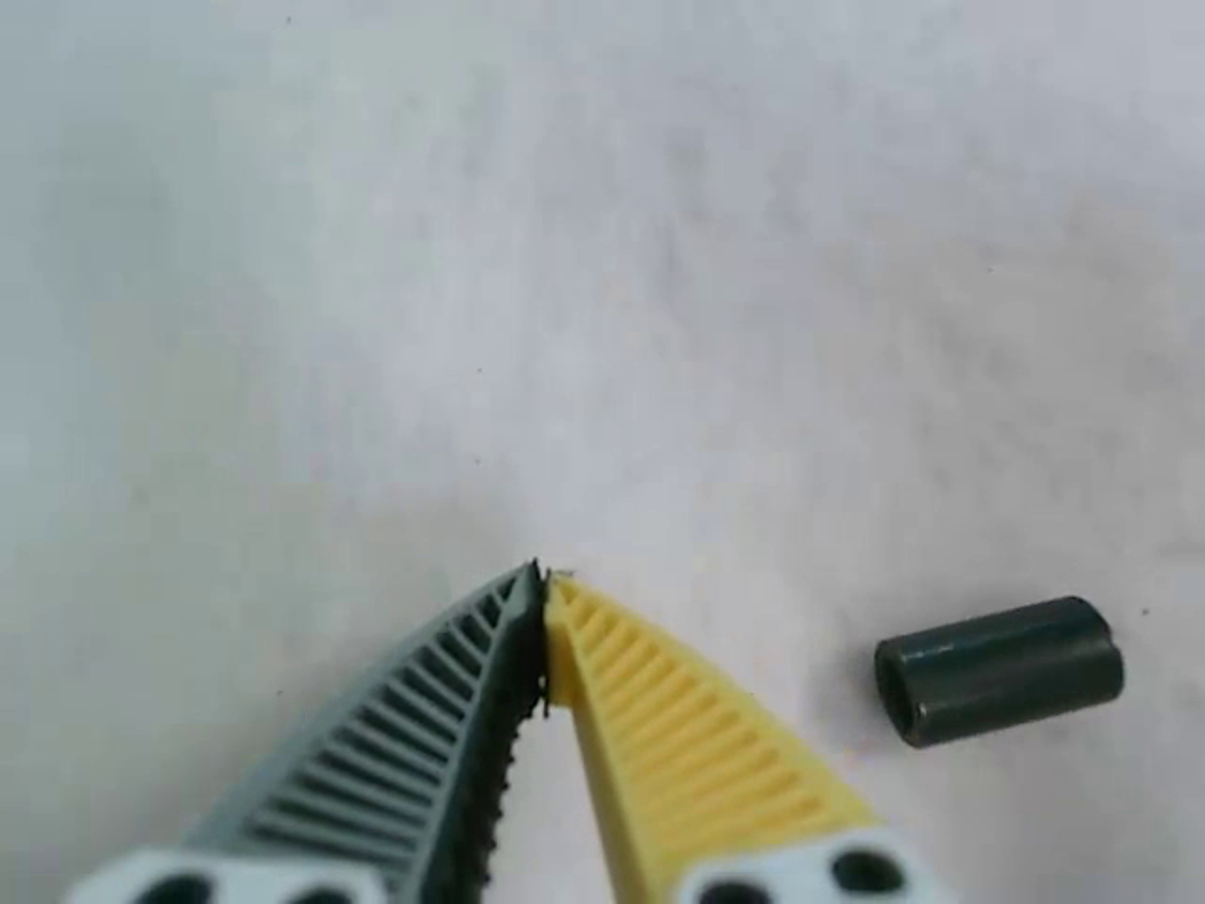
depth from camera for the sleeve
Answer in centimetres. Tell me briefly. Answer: Approximately 13.5 centimeters.
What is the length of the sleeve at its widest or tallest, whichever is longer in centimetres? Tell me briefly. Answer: Around 3.7 centimeters, longest side.
